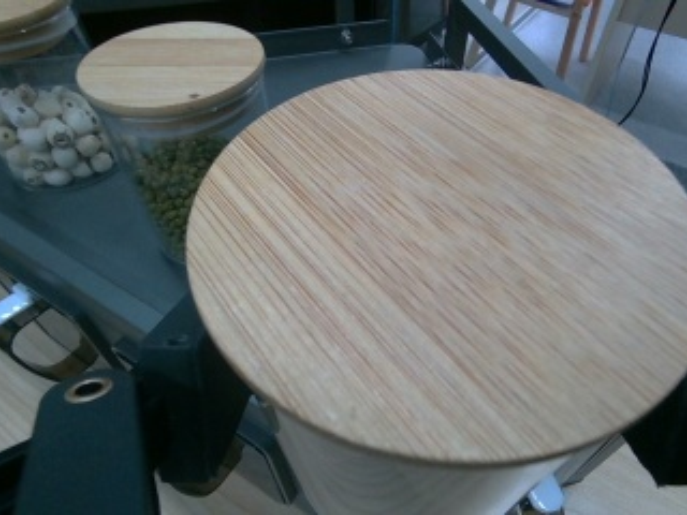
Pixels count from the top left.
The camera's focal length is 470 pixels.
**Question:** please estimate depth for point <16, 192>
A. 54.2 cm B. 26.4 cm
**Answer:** B

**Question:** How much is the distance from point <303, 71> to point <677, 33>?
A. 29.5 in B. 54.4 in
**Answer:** B

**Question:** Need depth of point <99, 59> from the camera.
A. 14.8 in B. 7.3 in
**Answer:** B

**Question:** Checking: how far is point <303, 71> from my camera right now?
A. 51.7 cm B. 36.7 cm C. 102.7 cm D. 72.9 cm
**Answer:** B

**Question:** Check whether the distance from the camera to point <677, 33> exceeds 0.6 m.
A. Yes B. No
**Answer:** A

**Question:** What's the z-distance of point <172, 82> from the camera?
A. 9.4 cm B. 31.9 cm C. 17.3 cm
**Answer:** C

